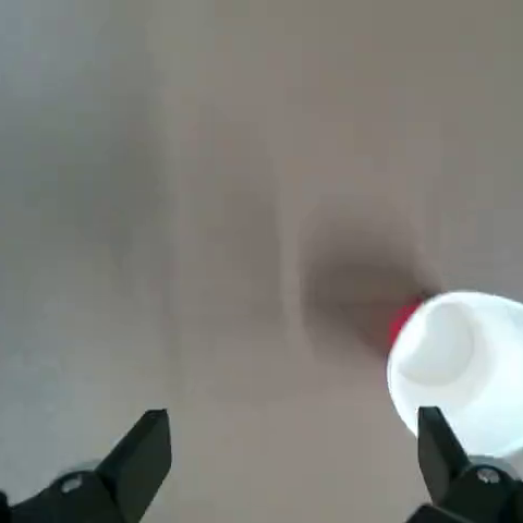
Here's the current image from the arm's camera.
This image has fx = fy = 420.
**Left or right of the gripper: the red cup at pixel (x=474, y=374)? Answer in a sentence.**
Relative to the gripper, the red cup at pixel (x=474, y=374) is on the right.

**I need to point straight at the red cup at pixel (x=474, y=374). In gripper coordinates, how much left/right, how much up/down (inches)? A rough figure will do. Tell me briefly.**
It's 4 in right and 1 in down.

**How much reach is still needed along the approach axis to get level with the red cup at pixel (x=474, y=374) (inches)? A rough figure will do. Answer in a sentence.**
The axial distance from the jaws to the red cup at pixel (x=474, y=374) is 4 in.

